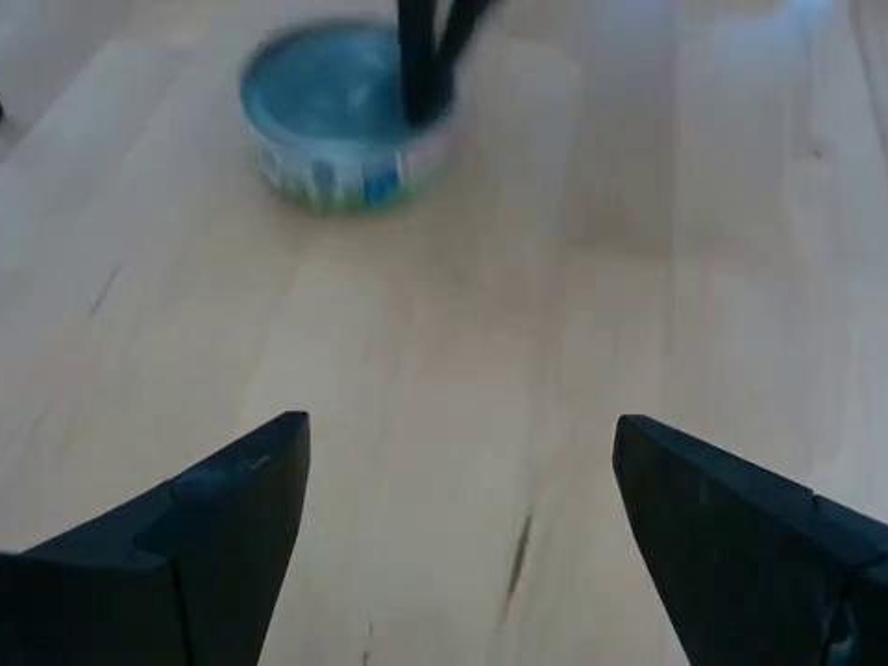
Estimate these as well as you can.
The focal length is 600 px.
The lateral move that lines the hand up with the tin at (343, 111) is 31 millimetres left.
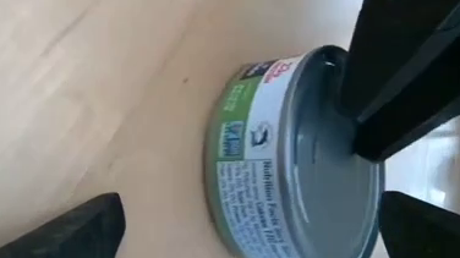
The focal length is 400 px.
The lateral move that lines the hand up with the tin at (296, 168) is 16 millimetres right.
